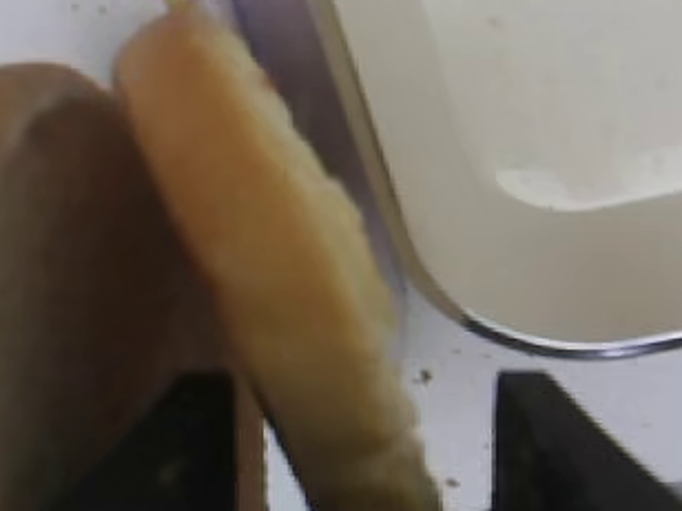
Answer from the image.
- Calculate the distance from the spot at (x=494, y=240) to the spot at (x=663, y=80). Use cm. Leave out the unit.
= 3.5
- how far past the spot at (x=576, y=474) is the spot at (x=587, y=142), depth-wise
Use cm. Leave out the unit.
= 7.5
- Find the distance between the spot at (x=494, y=240) and the camera. Use cm. Leave out the unit.
= 17.1
- Work out how far the spot at (x=601, y=399) is from the camera's viewpoint. Use cm. Leave out the unit.
= 20.3
- Is the separation between the spot at (x=663, y=80) and the camera under 40 cm?
= yes
- What is the distance between the spot at (x=576, y=474) and the spot at (x=587, y=284), measured point to point? Use cm. Leave out the unit.
= 7.6
- Checking: how far is the spot at (x=587, y=284) from my camera right now? Use cm. Leave out the unit.
= 16.6
